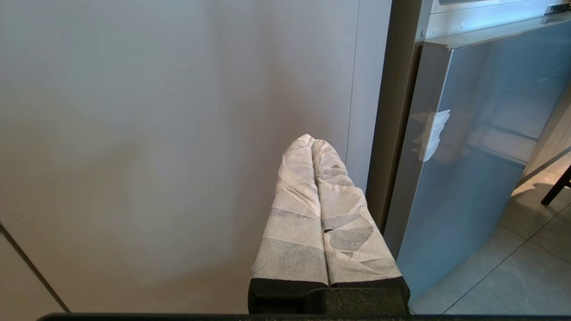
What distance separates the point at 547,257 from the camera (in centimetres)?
104.9

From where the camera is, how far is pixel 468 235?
891 millimetres

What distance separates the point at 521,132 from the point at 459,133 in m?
0.332

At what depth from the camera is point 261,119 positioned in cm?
39.7

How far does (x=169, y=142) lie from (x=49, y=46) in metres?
0.137

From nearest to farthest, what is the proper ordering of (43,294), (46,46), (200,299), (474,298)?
(46,46)
(43,294)
(200,299)
(474,298)

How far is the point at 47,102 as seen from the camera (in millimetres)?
260

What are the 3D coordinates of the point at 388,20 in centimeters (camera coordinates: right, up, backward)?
(16.0, 22.2, -44.8)

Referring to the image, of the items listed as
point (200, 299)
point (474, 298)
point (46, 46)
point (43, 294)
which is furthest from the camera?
point (474, 298)

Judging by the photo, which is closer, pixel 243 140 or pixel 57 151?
pixel 57 151

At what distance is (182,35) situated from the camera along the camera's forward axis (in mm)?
296

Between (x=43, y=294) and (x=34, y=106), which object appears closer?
(x=34, y=106)

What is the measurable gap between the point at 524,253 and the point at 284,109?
3.835 feet

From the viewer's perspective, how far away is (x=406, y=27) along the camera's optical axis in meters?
0.464

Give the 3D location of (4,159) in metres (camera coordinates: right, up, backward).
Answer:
(-0.257, 0.004, -0.262)

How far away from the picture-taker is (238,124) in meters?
0.379

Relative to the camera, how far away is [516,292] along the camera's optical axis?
94.1 centimetres

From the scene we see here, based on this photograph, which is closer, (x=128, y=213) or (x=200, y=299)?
(x=128, y=213)

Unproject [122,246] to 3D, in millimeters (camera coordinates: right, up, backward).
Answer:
(-210, -107, -369)

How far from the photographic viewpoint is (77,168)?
0.299 m

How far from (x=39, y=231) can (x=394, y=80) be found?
54.7cm

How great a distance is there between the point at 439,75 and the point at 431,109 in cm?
5.5
